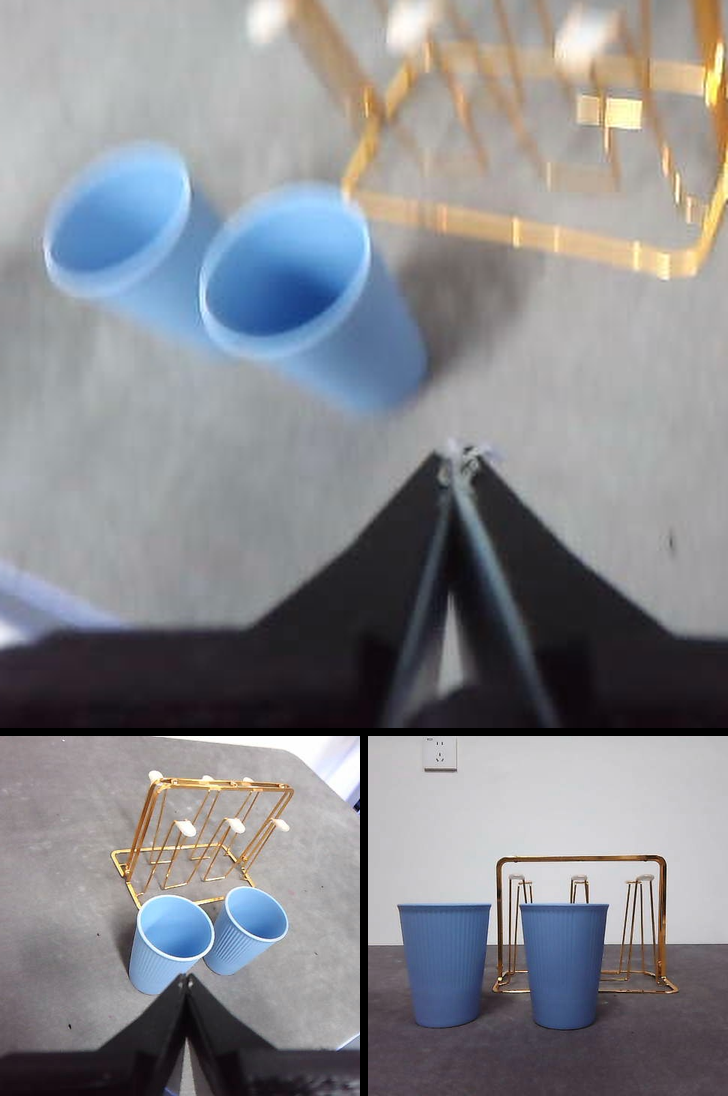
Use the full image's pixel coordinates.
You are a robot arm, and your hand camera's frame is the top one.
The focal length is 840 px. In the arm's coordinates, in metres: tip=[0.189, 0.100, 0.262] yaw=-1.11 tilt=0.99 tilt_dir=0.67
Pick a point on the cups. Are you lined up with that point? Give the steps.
Cups: at (130, 239)
Spot straight below the gripper: (642, 711)
Offset right in the picture ≈ -0.249 m
Offset up in the picture ≈ 0.239 m
Picture right, in the arm's axes = (cos(yaw), sin(yaw)) = (cos(-1.11), sin(-1.11)) = (0.445, -0.896)
Picture up, in the arm's axes = (-sin(yaw), cos(yaw)) = (0.896, 0.445)
Move = offset right · picture right + offset up · picture up = -0.249 · (0.445, -0.896) + 0.239 · (0.896, 0.445) = (0.103, 0.329) m
New position = tip + move = (0.189, 0.100) + (0.103, 0.329) = (0.292, 0.429) m
Length of the move = √(0.103² + 0.329²) = 0.345 m
Lined up (within 0.02 m)? 0.345 ≥ 0.02, so no
